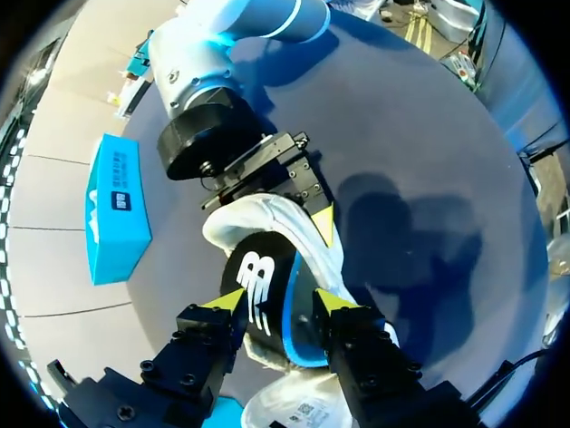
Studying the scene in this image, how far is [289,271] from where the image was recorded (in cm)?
11.9

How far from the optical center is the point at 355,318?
7.6 centimetres

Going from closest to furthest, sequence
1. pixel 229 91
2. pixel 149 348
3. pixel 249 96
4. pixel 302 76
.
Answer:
pixel 229 91, pixel 302 76, pixel 249 96, pixel 149 348

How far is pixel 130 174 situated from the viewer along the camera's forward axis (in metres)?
0.388

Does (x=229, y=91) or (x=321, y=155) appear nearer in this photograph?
(x=229, y=91)

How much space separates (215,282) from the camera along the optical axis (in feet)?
0.902

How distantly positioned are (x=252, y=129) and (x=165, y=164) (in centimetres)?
7.5

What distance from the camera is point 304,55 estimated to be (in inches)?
9.21

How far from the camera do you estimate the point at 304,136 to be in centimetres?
15.6

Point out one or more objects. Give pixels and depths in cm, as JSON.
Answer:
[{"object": "black insole", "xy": [264, 289], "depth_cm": 11.5}]

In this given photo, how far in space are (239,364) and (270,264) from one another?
0.889ft

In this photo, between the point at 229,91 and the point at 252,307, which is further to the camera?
the point at 229,91

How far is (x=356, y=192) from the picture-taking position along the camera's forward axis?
199 millimetres

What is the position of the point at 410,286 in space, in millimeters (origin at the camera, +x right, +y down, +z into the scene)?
(137, 77, 165)

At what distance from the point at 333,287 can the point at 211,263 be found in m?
0.212

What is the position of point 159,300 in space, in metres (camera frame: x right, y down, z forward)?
(-0.298, 0.206, 0.353)

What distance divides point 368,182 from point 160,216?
394mm

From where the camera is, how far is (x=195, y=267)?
29.6 centimetres
